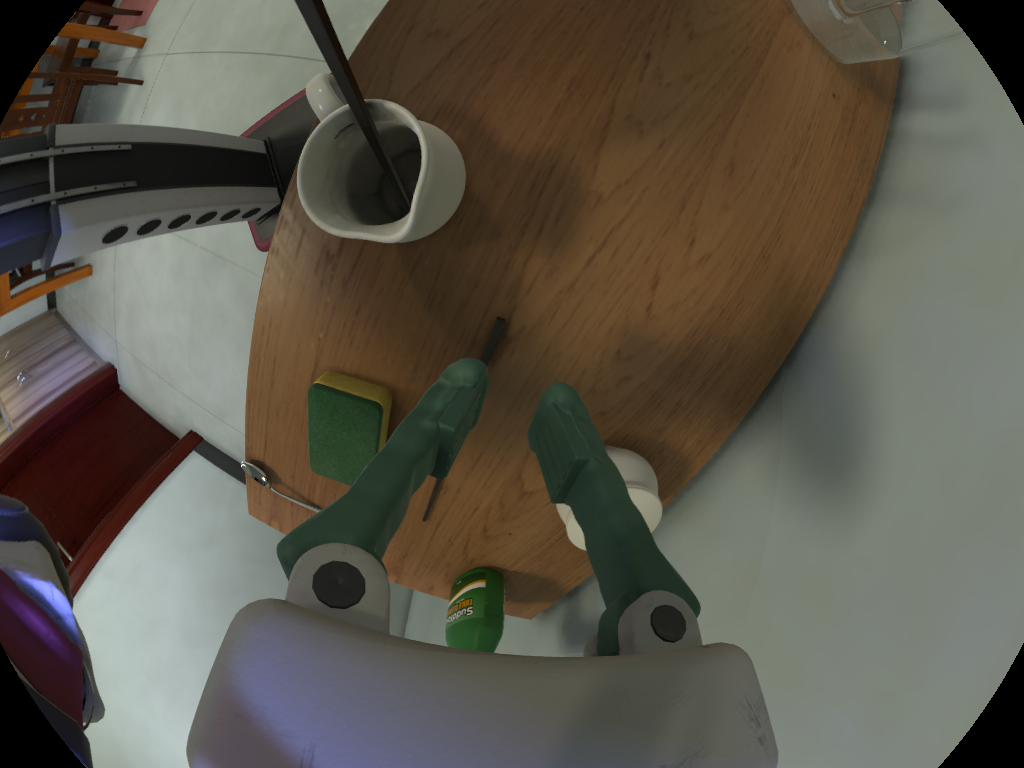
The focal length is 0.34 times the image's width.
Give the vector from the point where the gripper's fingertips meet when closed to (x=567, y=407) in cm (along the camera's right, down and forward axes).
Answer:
(2.1, 0.1, -1.5)

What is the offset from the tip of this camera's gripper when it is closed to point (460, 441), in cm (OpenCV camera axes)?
(-1.5, 1.1, -2.6)

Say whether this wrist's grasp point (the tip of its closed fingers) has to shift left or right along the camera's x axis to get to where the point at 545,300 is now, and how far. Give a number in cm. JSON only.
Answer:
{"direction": "right", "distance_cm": 2.5}

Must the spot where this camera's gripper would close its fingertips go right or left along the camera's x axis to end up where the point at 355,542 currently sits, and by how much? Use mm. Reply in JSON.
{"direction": "left", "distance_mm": 29}

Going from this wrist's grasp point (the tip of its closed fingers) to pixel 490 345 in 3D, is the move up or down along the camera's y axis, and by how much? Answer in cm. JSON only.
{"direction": "up", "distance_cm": 3.5}

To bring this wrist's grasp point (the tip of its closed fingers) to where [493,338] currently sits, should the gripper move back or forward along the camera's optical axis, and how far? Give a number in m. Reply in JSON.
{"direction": "forward", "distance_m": 0.110}

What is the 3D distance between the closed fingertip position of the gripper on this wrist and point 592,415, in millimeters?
163

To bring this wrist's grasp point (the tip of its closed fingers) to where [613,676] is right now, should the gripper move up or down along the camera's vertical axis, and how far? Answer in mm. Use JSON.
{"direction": "down", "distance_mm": 33}

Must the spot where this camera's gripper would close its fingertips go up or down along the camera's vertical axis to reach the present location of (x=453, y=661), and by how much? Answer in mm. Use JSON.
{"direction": "down", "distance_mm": 27}

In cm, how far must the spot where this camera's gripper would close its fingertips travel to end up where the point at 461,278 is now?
13.1

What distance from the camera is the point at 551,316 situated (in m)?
0.245

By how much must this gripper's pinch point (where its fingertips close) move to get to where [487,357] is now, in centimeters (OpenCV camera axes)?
(-1.7, -2.7, 11.7)

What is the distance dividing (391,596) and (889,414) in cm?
172.3

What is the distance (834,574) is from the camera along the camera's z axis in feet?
0.465

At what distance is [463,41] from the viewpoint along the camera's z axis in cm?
15.2

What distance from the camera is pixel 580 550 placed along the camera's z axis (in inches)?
14.38

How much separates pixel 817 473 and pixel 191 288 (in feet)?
6.083

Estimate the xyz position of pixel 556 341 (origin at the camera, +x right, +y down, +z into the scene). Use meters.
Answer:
(0.033, -0.031, 0.253)

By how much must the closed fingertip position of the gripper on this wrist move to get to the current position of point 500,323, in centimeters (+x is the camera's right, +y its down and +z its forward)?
(-0.7, -5.0, 10.5)

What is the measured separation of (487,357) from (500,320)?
30 millimetres
